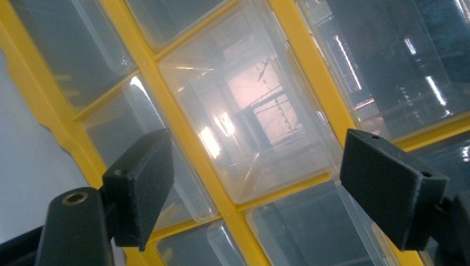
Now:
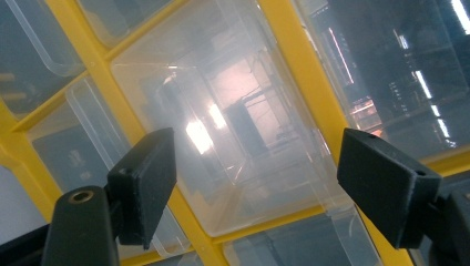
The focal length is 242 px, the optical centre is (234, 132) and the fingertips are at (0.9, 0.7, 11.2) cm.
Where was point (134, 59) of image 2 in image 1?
[175, 61]
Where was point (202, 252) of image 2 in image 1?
[228, 218]
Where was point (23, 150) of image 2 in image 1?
[81, 136]
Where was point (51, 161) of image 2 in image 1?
[101, 145]
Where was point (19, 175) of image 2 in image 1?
[76, 156]
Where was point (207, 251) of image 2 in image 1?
[232, 217]
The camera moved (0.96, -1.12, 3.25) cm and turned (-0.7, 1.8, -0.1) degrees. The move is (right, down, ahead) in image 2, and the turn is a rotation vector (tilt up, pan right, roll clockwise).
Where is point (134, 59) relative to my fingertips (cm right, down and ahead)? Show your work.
Match in image 1: (175, 61)
Lens distortion: small
Without the rotation = (175, 61) rotated by (0.7, -1.8, 0.1) degrees = (167, 57)
Disparity in x = 167 - 134 = 33 px
Pixels from centre = 167 - 234 = -67 px
Depth = (focal length * move right - pixels from centre * move ahead) / disparity = (242 * 0.96 - (-67) * 3.25) / 33 = (232.32 - (-217.75)) / 33 = 450.07 / 33 = 13.6 cm
Right of the camera = (x - centre x) * depth / focal length = (134 - 234) * 13.6 / 242 = -5.6 cm
Down from the camera = (y - centre y) * depth / focal length = (59 - 132) * 13.6 / 242 = -4.1 cm
From the fingertips = (right, down, depth) - fingertips = (-5.6, -4.1, 13.6) - (0.9, 0.7, 11.2) = (-6.5, -4.8, 2.4) cm
Between the fingers? no
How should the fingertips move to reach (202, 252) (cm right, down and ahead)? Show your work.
Match in image 1: (228, 218)
Lens distortion: small
Without the rotation = (228, 218) rotated by (0.7, -1.8, 0.1) degrees = (220, 215)
Disparity in y = 215 - 252 = -37 px
Pixels from centre = 215 - 132 = 83 px
Depth = (focal length * move down - pixels from centre * move ahead) / disparity = (242 * (-1.12) - 83 * 3.25) / (-37) = (-271.04 - 269.75) / (-37) = -540.79 / (-37) = 14.6 cm
Right of the camera = (x - centre x) * depth / focal length = (202 - 234) * 14.6 / 242 = -1.9 cm
Down from the camera = (y - centre y) * depth / focal length = (252 - 132) * 14.6 / 242 = 7.2 cm
From the fingertips = (right, down, depth) - fingertips = (-1.9, 7.2, 14.6) - (0.9, 0.7, 11.2) = (-2.8, 6.5, 3.4) cm
Between the fingers? no
